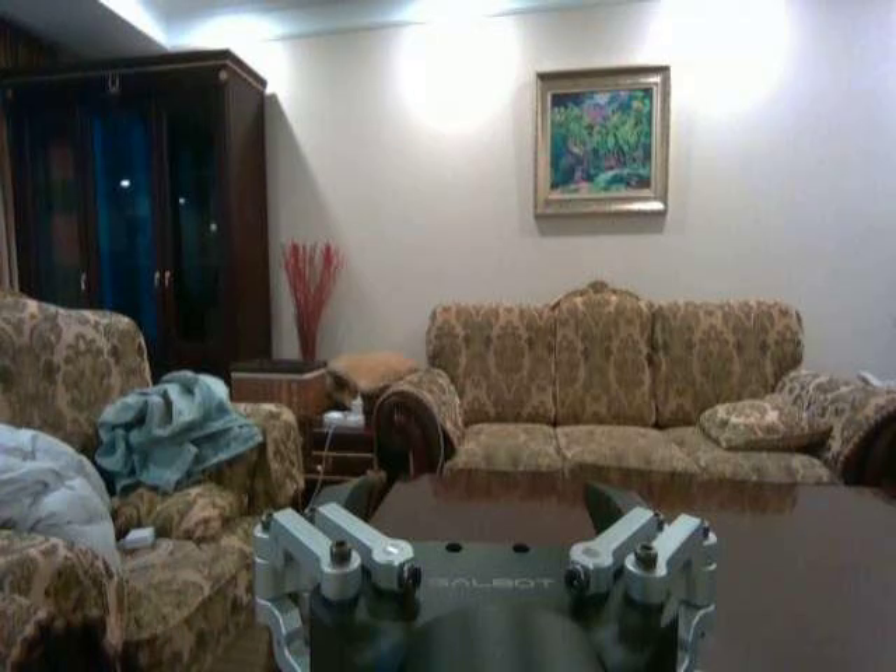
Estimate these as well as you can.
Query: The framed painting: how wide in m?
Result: Approximately 0.81 m
